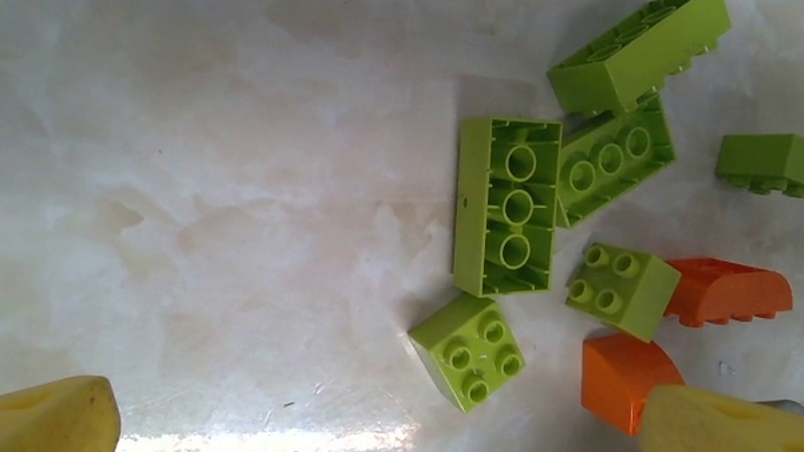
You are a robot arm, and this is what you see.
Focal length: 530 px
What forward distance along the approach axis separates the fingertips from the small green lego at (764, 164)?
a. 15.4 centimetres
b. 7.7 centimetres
a.
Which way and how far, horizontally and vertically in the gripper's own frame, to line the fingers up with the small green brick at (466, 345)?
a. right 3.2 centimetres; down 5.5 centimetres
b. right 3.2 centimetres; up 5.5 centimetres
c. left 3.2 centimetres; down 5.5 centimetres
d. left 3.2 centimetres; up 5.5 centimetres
a.
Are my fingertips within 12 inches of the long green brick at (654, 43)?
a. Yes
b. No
a.
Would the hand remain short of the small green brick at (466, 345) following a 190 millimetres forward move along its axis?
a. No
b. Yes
a.
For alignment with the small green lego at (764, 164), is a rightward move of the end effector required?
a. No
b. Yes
b.
